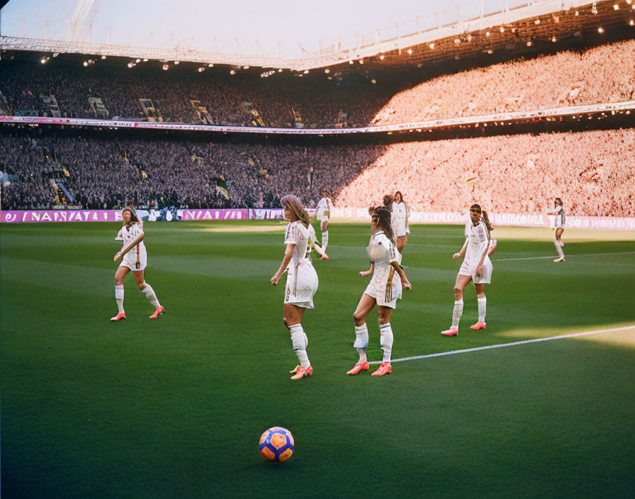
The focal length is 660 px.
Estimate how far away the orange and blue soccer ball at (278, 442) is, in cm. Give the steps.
Edge pixels: (276, 426), (276, 462)
True span ≈ 29.0 cm
Span in pixels = 462 - 426 = 36 px
Depth = focal length · true span / span in pixels = 660 · 29.0 / 36 = 531.7 cm
